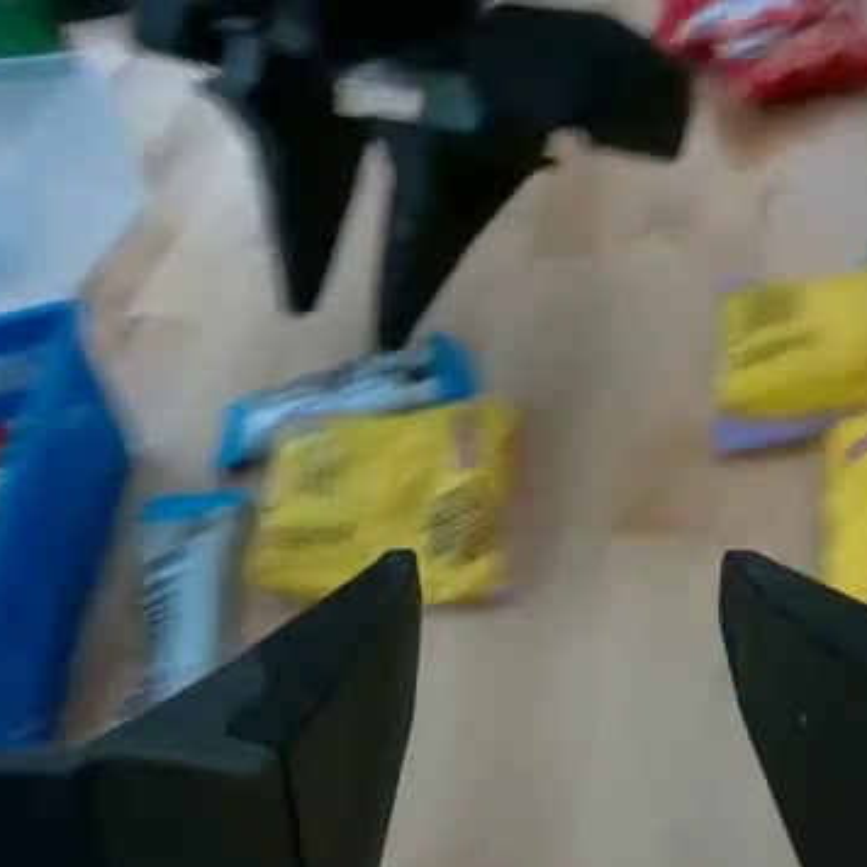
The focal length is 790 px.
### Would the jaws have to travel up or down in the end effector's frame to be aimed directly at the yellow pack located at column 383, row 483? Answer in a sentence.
In the gripper's frame, pointing straight at the yellow pack located at column 383, row 483 requires the gripper to move down.

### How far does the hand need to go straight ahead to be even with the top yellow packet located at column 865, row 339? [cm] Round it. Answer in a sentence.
Only counting the approach direction, the top yellow packet located at column 865, row 339 is forward of the fingertip plane by 12 centimeters.

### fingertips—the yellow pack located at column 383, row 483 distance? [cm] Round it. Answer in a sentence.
The yellow pack located at column 383, row 483 sits 13 centimeters from the gripper's fingertips.

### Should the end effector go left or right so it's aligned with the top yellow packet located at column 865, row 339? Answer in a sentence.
In the photo, the top yellow packet located at column 865, row 339 is found to the right of the gripper.

